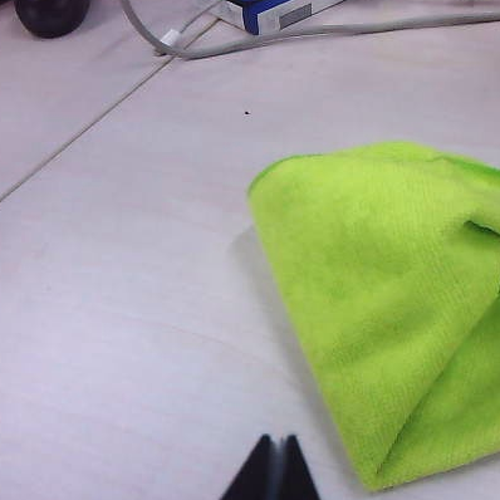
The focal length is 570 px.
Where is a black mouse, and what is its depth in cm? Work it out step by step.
Location: (50, 8)
Edges: (18, 15), (89, 0)
Apparent size = √((89 − 18)² + (15 − 0)²) = 73 px
Real size ≈ 6.4 cm
Depth = focal length × real size / apparent size = 570 × 6.4 / 73 = 50.0 cm
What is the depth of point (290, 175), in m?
0.26
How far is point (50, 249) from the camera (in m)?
0.32
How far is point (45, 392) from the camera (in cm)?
25.2
